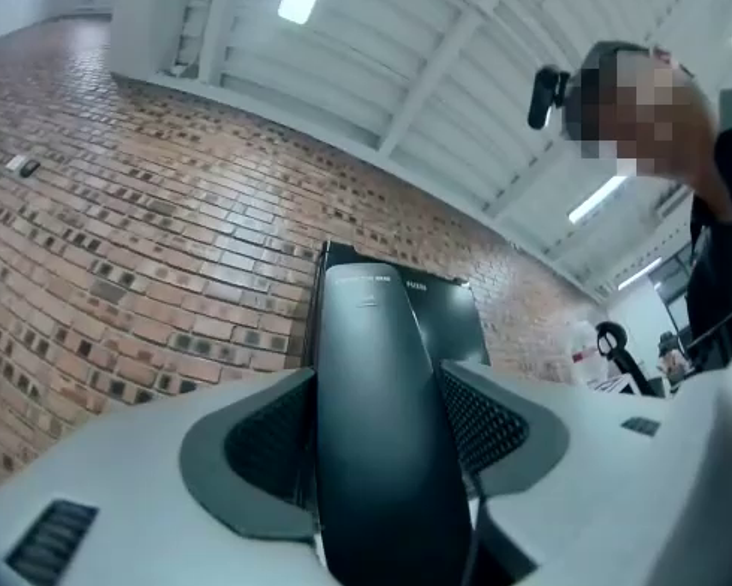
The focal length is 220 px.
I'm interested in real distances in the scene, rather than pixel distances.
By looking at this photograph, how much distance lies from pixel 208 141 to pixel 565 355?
10.244 feet

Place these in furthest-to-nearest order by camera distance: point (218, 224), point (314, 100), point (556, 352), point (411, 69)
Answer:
point (556, 352)
point (314, 100)
point (411, 69)
point (218, 224)

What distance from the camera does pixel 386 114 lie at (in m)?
1.50

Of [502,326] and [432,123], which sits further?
[432,123]

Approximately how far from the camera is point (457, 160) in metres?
1.81

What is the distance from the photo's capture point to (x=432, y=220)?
1.51 meters

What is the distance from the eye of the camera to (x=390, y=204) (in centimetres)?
133.5

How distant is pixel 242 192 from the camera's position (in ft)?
2.77

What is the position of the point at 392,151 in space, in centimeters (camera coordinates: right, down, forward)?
(23.0, -126.9, 177.5)

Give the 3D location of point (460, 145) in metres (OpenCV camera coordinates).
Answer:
(0.865, -1.320, 1.675)

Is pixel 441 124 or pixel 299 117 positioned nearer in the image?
pixel 299 117

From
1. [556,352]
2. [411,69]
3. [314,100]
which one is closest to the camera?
[411,69]

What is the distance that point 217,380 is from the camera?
1.809ft

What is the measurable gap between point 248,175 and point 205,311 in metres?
0.67

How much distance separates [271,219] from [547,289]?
9.366ft

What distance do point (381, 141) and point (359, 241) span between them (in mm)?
1180

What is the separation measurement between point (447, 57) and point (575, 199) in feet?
7.71

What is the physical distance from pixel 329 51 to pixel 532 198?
250.4 cm

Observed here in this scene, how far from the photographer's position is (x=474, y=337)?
500 millimetres

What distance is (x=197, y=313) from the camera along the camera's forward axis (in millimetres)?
593

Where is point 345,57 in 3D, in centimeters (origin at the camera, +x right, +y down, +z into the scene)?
(-17.1, -167.7, 110.2)

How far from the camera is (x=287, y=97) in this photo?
135.4cm
